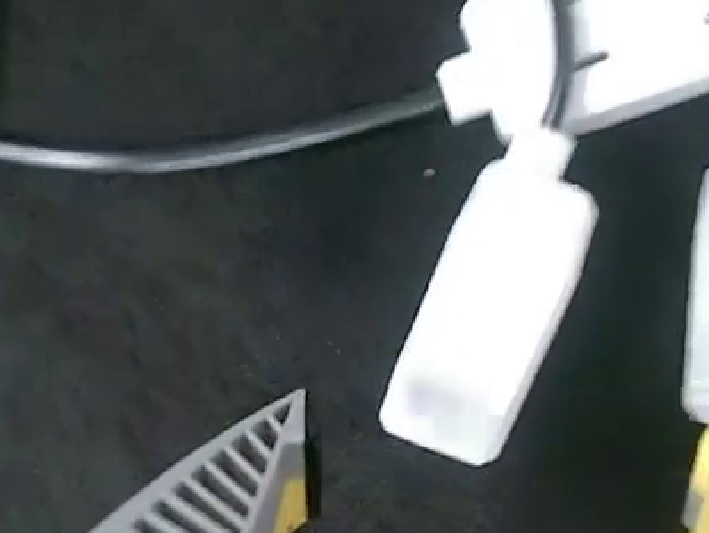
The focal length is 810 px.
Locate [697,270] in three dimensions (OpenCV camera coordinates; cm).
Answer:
(6.1, 0.1, 14.5)

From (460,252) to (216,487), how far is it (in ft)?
0.193

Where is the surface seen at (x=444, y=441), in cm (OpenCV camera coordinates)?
(1.5, 2.9, 13.4)

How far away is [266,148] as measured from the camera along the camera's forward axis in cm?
16.8

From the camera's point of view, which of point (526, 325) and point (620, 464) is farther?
point (620, 464)

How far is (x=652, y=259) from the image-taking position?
0.513 ft

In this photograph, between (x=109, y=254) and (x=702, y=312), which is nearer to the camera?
(x=702, y=312)

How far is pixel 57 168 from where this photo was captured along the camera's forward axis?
6.93 inches

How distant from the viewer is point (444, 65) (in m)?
0.157

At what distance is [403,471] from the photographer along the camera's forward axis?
6.40 inches

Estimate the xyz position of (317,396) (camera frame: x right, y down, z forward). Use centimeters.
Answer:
(-0.8, 2.7, 16.6)

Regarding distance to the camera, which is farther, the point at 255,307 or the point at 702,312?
the point at 255,307

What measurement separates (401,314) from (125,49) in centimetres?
8.2

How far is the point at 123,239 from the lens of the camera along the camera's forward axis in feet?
0.571

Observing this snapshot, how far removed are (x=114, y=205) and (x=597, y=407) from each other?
10.8 centimetres

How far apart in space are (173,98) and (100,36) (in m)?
0.022

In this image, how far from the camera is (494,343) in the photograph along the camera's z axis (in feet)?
0.437

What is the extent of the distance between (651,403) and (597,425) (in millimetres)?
11

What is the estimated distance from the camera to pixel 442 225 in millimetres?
163

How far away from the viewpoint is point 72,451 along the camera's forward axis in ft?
0.571
